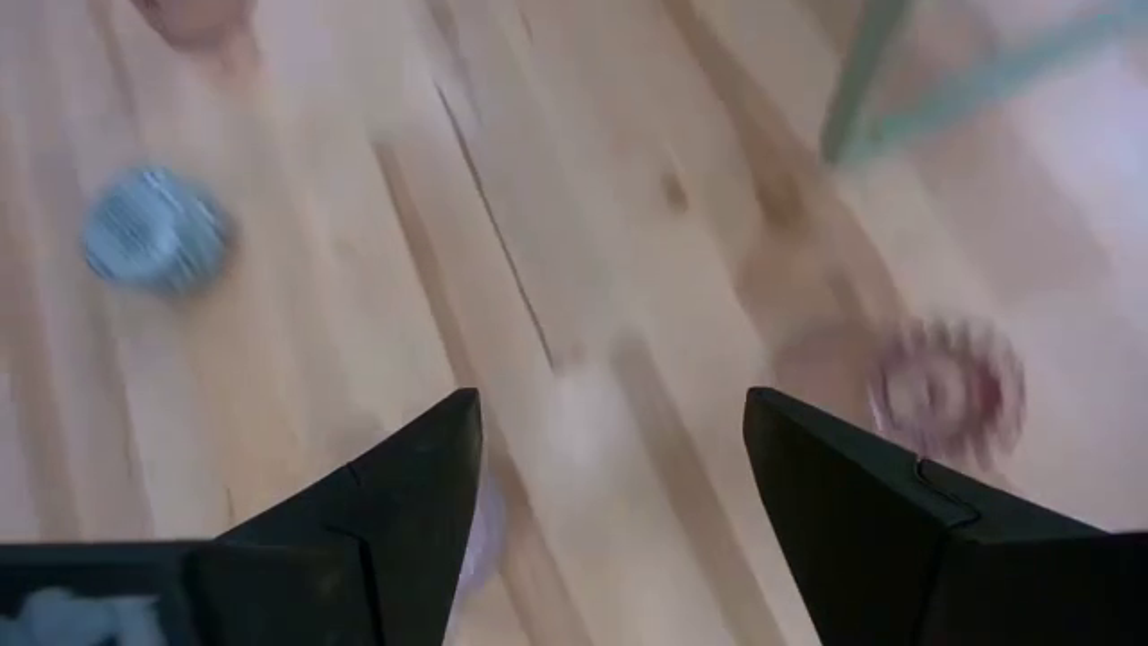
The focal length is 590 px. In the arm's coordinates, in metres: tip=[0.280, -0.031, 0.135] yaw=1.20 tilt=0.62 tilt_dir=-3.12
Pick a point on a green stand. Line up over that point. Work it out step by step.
Green stand: at (978, 88)
Spot straight below the gripper: (688, 434)
Offset right in the picture ≈ 0.126 m
Offset up in the picture ≈ 0.141 m
Picture right, in the arm's axes = (cos(yaw), sin(yaw)) = (cos(1.20), sin(1.20)) = (0.362, 0.932)
Picture up, in the arm's axes = (-sin(yaw), cos(yaw)) = (-0.932, 0.362)
Move = offset right · picture right + offset up · picture up = 0.126 · (0.362, 0.932) + 0.141 · (-0.932, 0.362) = (-0.086, 0.168) m
Goal = tip + move = (0.280, -0.031) + (-0.086, 0.168) = (0.194, 0.137) m
Distance to move = √((-0.086)² + 0.168²) = 0.189 m
Lined up before moving (within 0.02 m)? 0.189 ≥ 0.02, so no
